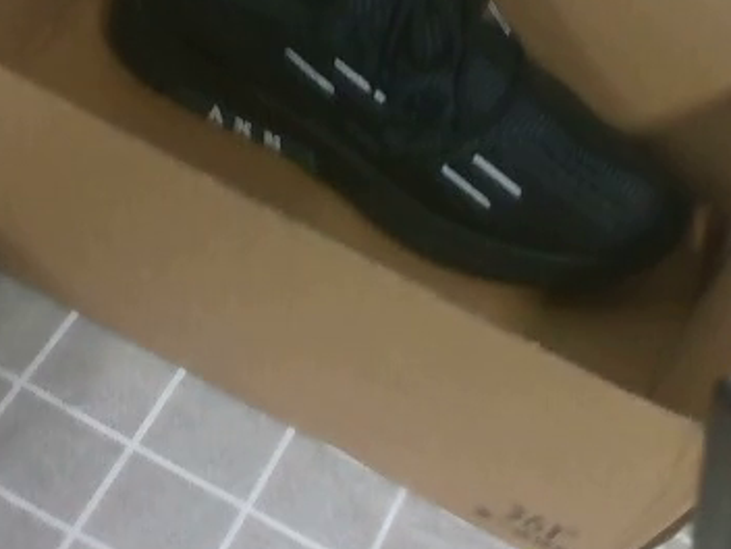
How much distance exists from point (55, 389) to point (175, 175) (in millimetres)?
128

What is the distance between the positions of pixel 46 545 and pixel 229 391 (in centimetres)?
9.0

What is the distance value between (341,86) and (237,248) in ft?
0.433

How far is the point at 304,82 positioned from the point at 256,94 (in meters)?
0.027

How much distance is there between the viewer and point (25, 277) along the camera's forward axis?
49.9cm

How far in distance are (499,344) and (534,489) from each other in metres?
0.080

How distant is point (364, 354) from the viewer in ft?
1.403

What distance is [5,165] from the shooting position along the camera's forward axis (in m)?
0.439

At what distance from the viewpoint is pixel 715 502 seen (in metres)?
0.120

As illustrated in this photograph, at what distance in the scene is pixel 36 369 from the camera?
485mm

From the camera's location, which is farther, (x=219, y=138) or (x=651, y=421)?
(x=219, y=138)

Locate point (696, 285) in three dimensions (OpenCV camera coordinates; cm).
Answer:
(14.7, 0.5, 56.5)

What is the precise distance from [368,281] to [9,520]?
0.165 meters

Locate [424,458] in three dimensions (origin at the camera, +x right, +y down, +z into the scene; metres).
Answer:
(0.022, 0.067, 0.464)

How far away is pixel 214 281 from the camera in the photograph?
436 mm

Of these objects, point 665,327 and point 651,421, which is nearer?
point 651,421

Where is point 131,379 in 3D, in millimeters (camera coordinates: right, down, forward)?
(-91, 41, 491)

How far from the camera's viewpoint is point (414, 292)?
0.387m

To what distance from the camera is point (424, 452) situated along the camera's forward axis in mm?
459

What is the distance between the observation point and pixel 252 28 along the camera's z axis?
52.8 centimetres

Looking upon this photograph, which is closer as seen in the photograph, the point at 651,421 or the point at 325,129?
the point at 651,421
